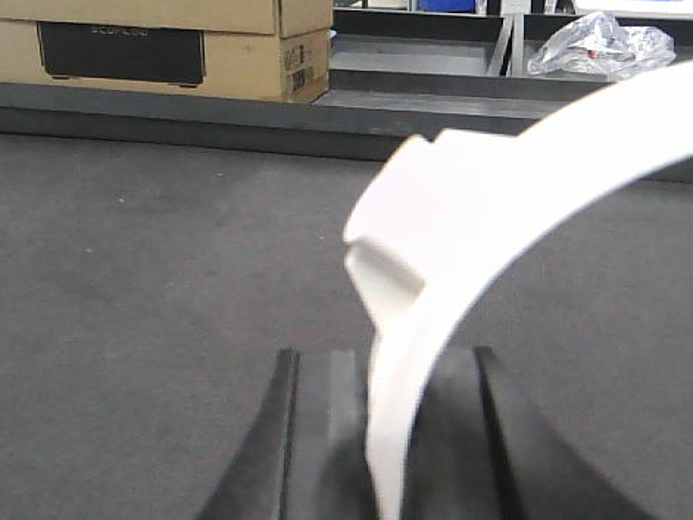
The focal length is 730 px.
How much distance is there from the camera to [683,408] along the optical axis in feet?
1.861

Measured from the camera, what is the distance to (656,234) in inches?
31.03

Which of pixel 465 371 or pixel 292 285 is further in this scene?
pixel 292 285

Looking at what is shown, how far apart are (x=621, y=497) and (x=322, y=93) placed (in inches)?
43.61

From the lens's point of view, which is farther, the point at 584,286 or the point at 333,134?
the point at 333,134

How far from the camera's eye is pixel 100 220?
84.5cm

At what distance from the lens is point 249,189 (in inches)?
35.55

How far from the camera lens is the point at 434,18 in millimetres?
1634

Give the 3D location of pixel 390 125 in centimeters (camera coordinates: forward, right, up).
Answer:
(93.4, 5.7, 17.4)

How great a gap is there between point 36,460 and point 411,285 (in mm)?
518

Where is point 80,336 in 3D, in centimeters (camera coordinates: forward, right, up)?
(66.1, -23.2, -6.6)

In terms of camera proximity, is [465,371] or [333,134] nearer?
[465,371]

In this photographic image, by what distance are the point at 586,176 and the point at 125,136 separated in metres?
1.008

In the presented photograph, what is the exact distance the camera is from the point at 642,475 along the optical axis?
515 millimetres

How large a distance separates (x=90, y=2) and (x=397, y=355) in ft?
3.277

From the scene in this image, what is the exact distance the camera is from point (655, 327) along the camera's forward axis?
25.64 inches

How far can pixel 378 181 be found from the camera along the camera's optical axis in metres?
0.106
